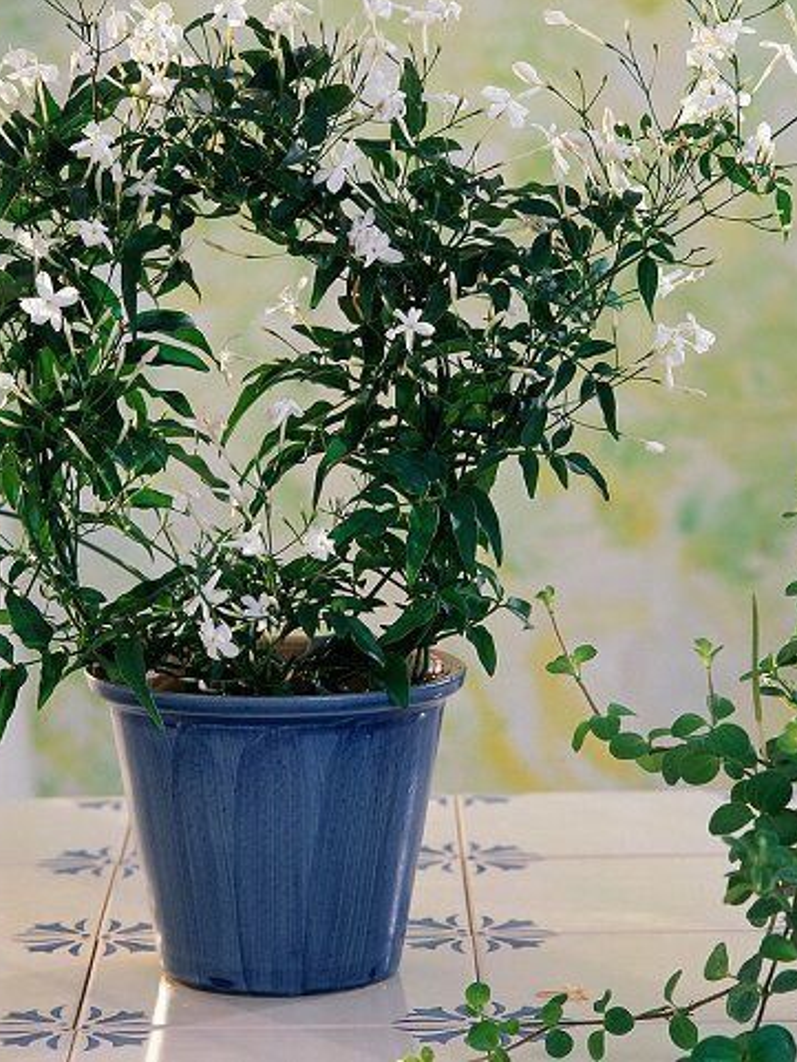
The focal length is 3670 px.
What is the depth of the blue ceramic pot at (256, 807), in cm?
144.9
